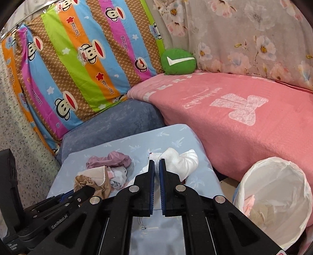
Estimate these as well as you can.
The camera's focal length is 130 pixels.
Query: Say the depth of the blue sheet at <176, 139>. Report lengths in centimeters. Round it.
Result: It's about 45 centimeters away.
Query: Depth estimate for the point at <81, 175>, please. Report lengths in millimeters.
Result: 158 millimeters from the camera.
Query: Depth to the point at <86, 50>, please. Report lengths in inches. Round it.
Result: The point at <86, 50> sits about 28 inches away.
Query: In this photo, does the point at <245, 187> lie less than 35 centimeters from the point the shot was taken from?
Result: yes
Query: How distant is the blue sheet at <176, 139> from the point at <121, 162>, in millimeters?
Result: It's about 212 millimeters.
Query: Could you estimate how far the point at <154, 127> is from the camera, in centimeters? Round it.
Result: The camera is 86 centimeters from the point at <154, 127>.
